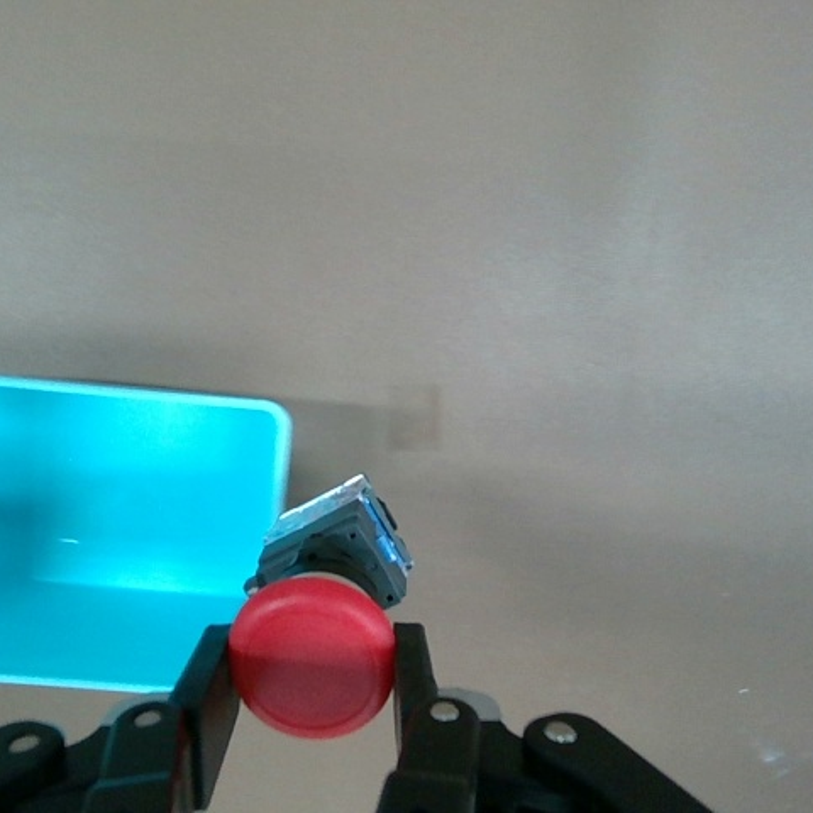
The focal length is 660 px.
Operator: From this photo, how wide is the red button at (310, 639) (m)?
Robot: 0.035 m
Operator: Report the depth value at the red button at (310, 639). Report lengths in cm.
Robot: 13.7 cm
